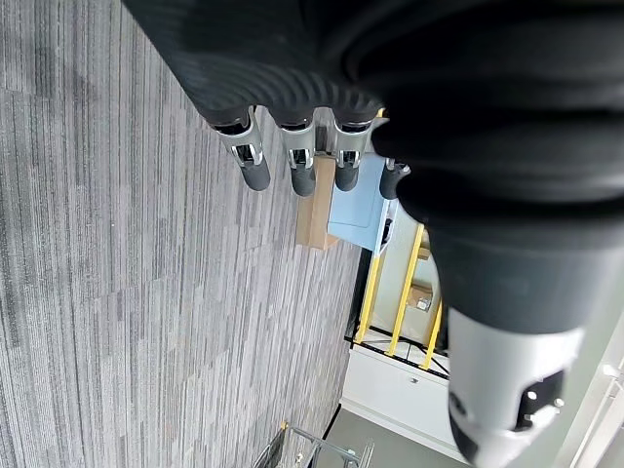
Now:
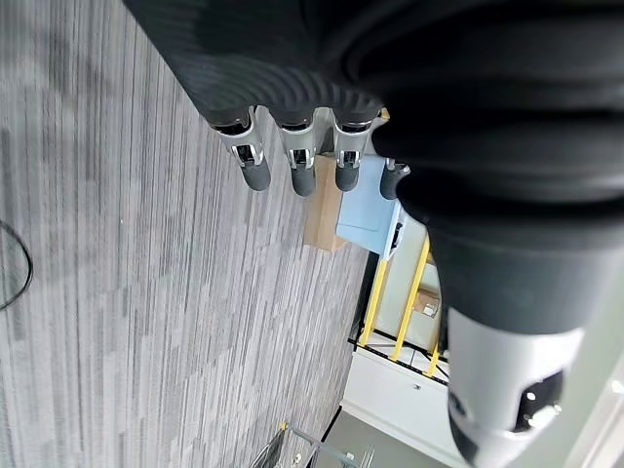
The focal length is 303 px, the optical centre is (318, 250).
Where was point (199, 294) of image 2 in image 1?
[193, 296]
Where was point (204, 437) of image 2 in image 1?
[204, 439]
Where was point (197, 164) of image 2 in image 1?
[186, 166]
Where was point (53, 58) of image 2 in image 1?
[39, 64]
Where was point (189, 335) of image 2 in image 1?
[185, 337]
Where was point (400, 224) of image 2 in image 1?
[389, 220]
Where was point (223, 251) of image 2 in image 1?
[216, 252]
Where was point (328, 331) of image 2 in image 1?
[323, 330]
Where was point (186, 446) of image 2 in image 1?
[187, 448]
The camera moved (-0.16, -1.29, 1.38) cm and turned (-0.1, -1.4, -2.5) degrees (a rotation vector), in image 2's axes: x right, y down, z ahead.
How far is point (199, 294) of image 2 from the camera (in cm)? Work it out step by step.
Same point in image 1: (193, 296)
Lens distortion: small
Corrected for the turn = (193, 296) rotated by (0.1, 1.4, 2.5) degrees = (200, 290)
Disparity in y = 290 - 294 = -4 px, too small to triangulate
Estimated depth ~ 91.8 cm
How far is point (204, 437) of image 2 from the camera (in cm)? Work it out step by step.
Same point in image 1: (204, 439)
Lens distortion: small
Corrected for the turn = (204, 439) rotated by (0.1, 1.4, 2.5) degrees = (204, 432)
Disparity in y = 432 - 437 = -5 px, too small to triangulate
Estimated depth ~ 113.5 cm
